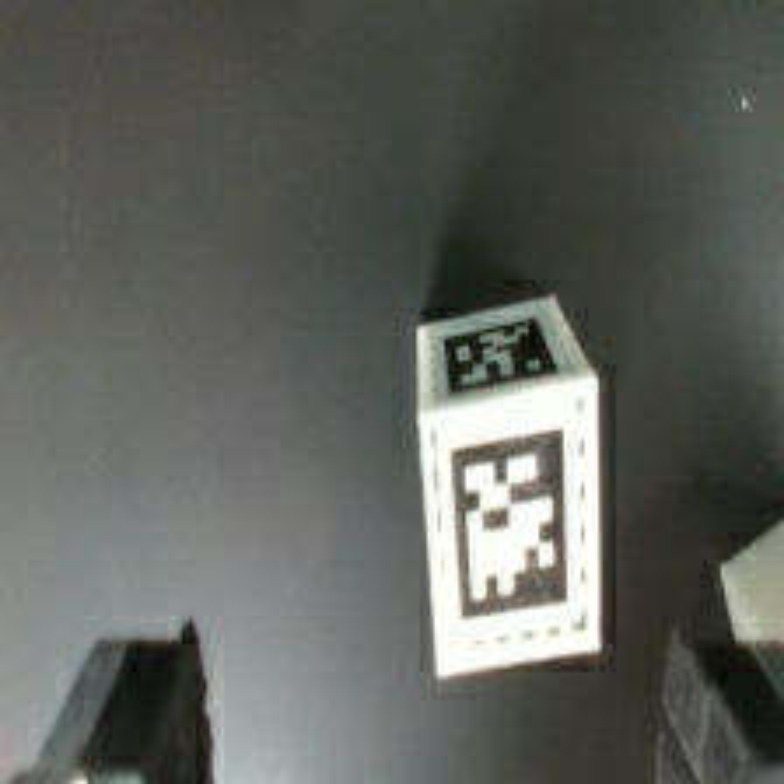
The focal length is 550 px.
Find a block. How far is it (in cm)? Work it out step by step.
Position in the image: (509, 397)
Endpoints: (426, 490), (597, 484)
Apparent size = √((597 − 426)² + (490 − 484)²) = 171 px
Real size ≈ 3.0 cm
Distance from the camera = focal length × real size ÷ apparent size = 550 × 3.0 ÷ 171 = 9.6 cm
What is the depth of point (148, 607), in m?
0.138
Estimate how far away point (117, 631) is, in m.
0.140
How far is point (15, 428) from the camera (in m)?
0.130
